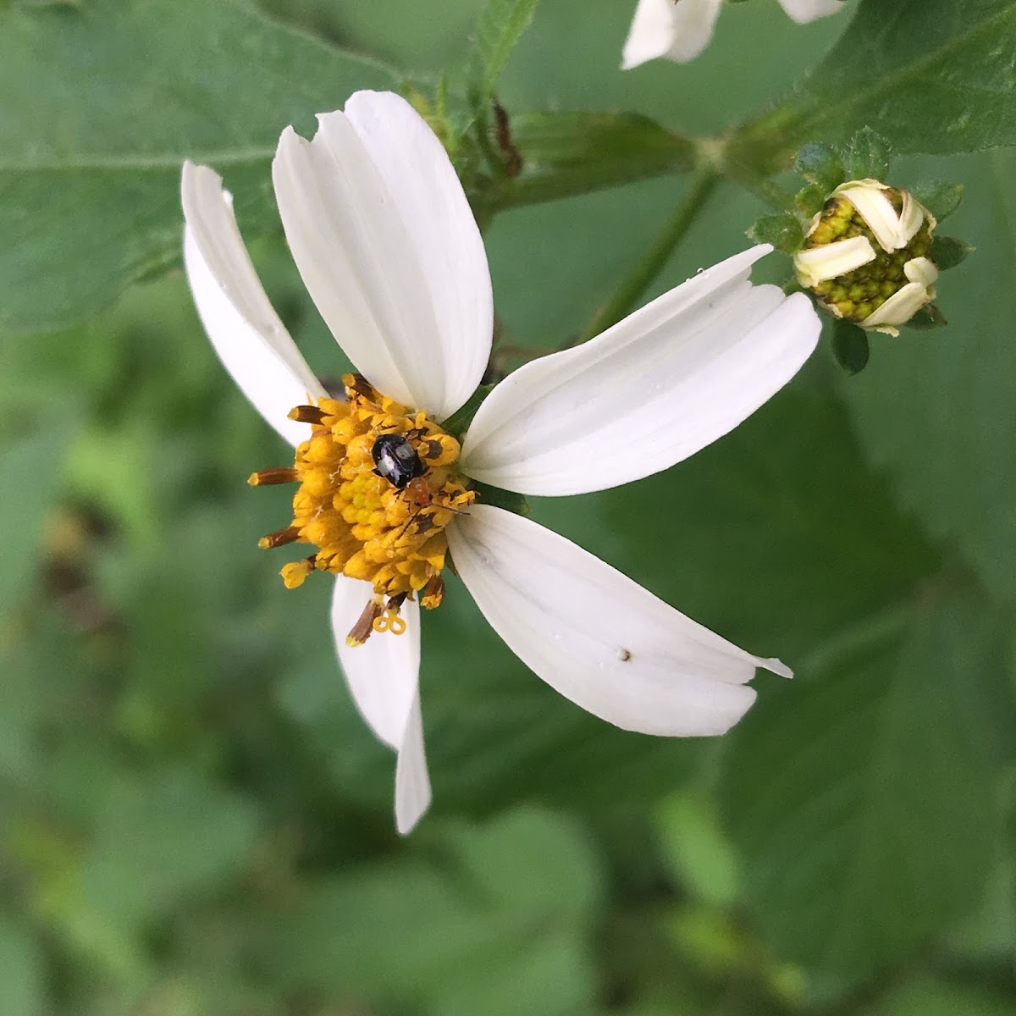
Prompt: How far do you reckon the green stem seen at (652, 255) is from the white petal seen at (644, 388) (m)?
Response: roughly 0.016 m

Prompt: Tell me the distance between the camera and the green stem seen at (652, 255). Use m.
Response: roughly 0.078 m

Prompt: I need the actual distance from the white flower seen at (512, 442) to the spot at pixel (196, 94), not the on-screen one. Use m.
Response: roughly 0.027 m

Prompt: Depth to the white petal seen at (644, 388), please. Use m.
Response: roughly 0.064 m

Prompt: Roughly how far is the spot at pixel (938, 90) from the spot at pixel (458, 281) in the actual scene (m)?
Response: roughly 0.021 m

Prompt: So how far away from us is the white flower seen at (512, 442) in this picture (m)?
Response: roughly 0.069 m

